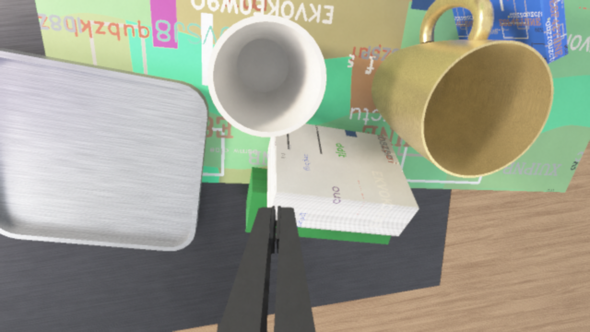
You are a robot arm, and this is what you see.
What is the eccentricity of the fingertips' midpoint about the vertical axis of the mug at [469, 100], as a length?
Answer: 126 mm.
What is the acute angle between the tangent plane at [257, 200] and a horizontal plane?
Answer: 0°.
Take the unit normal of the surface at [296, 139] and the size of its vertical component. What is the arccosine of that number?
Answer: 70°.
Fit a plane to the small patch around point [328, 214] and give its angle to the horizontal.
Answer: 20°.
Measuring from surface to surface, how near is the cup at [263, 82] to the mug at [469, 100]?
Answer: 52 mm.
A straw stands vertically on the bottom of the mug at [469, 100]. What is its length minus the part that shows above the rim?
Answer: 97 mm.
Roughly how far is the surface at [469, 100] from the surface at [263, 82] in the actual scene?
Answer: 161 mm.
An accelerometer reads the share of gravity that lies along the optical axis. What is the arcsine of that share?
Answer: 66°.
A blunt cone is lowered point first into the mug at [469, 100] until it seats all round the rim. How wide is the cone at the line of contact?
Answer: 76 mm.
